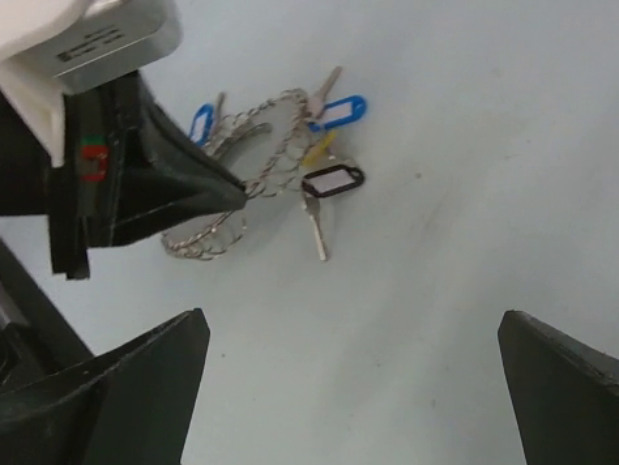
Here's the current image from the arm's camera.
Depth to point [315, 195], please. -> 36.0 cm
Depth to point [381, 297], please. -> 31.5 cm
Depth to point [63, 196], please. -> 20.2 cm
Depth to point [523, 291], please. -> 27.5 cm
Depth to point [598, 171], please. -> 28.0 cm
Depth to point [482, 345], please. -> 27.4 cm
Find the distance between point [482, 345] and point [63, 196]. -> 21.6 cm
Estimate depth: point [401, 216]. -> 33.1 cm
